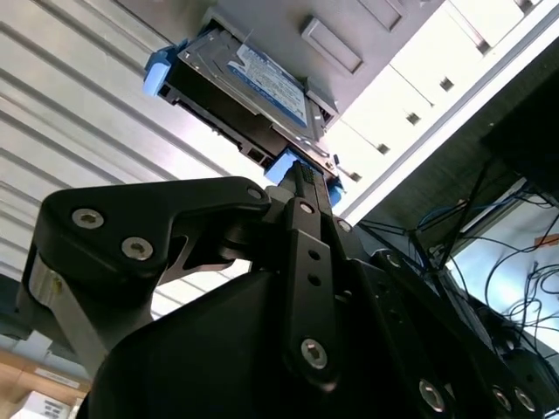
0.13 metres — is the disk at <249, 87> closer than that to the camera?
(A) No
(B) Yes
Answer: (A)
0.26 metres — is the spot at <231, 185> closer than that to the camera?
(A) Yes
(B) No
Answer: (A)
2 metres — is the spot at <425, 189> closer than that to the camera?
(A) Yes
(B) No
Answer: (A)
